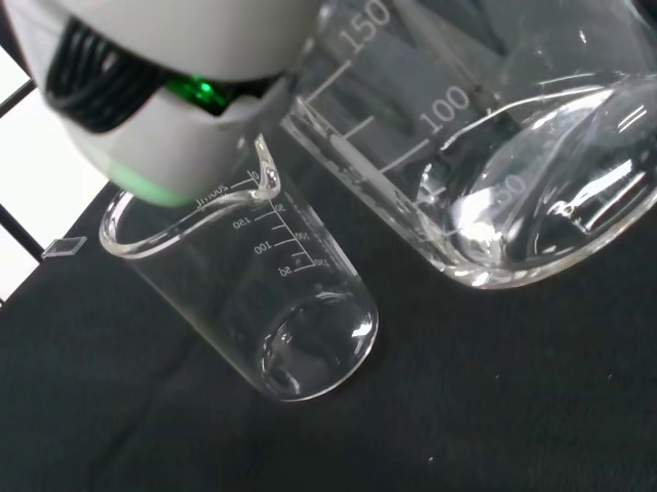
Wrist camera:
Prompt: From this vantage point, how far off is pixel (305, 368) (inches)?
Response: 10.2 in

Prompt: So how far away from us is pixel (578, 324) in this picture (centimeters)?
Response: 21.2 cm

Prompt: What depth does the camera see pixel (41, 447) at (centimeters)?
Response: 31.5 cm

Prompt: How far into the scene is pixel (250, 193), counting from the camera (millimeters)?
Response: 206 mm

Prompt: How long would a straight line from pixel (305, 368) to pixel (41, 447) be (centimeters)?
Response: 15.2 cm

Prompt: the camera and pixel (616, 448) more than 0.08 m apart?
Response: yes

